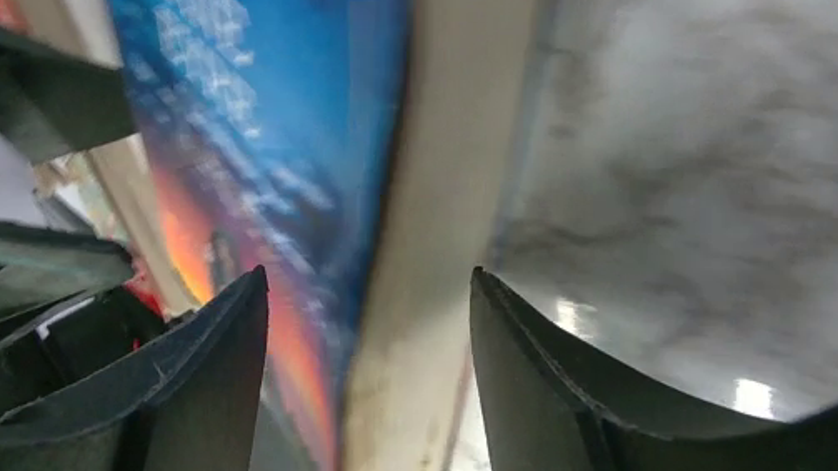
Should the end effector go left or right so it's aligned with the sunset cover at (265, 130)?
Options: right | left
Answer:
left
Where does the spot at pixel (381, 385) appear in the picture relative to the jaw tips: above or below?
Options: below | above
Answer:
below
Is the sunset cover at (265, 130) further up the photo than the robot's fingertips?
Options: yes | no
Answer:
yes
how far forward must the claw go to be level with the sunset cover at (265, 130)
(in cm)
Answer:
2.1cm.
